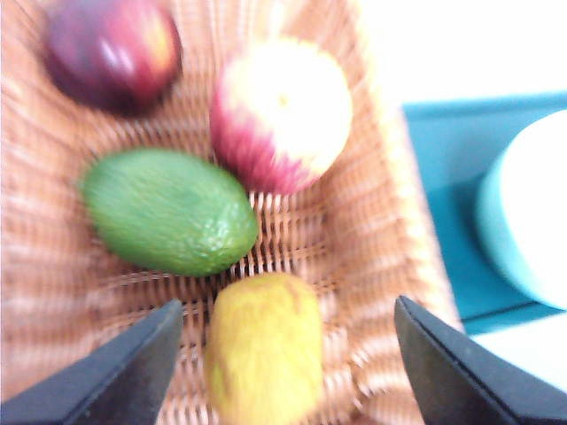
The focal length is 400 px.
Checking: how far is the dark red fruit at x=111, y=53 from my camera right now (centimeters)?
=> Maybe 18.8 centimeters.
Say the depth of the green fruit at x=169, y=213. (Unit: centimeters)
=> Roughly 17.8 centimeters.
Tell me the distance from the viewpoint to the yellowish fruit at x=263, y=346. (Unit: centimeters)
=> It's about 16.9 centimeters away.
If you stretched a string from the dark red fruit at x=111, y=53 straight to the spot at pixel x=280, y=332, how long would it be (centimeters)?
=> roughly 14.9 centimeters
I need to know if the red-and-yellow apple at x=279, y=116 is closer than 30 centimeters to the camera. Return a boolean.
=> true
Tell me the distance between the red-and-yellow apple at x=279, y=116 and the green fruit at x=169, y=213. (Unit: centimeters)
=> Estimated: 6.6 centimeters.
